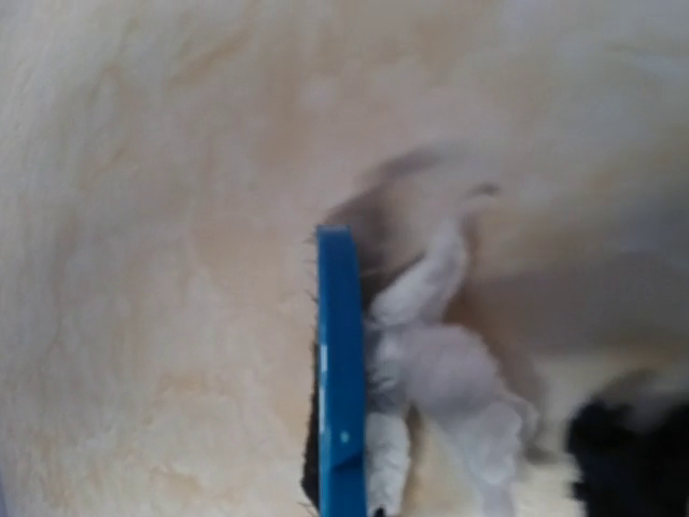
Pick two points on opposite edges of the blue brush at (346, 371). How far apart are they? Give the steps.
True size ≈ 1.2 cm
Edge pixels: (319, 371), (364, 371)
Size in the image = 364 - 319 = 45 px
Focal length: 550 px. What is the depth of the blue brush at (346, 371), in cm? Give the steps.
Distance = focal length × true size / size in the image = 550 × 1.2 / 45 = 14.7 cm
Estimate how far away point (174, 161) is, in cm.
25.0
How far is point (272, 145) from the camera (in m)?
0.201
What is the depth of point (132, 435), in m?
0.290
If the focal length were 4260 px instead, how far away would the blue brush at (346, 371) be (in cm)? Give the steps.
Distance = focal length × true size / size in the image = 4260 × 1.2 / 45 = 113.6 cm
